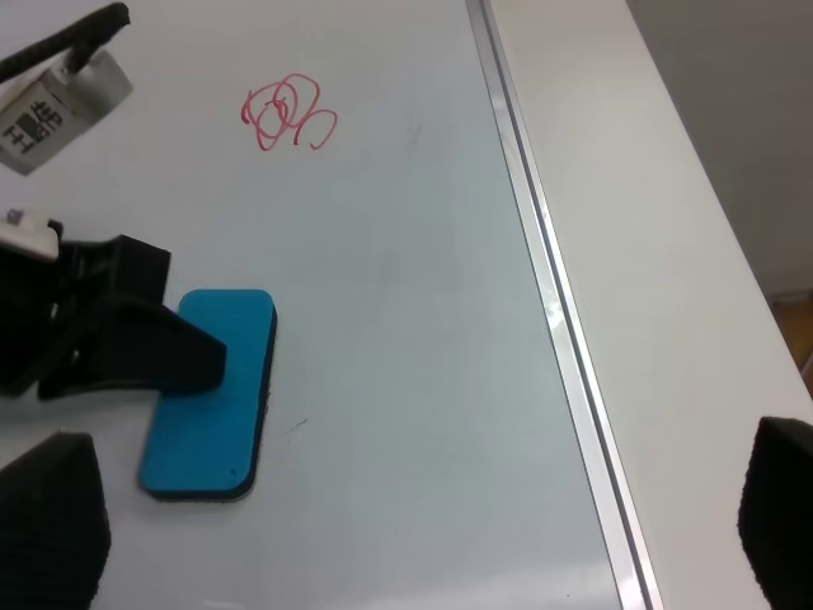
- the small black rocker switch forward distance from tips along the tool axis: not in frame
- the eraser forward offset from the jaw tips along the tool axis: 10.2 in
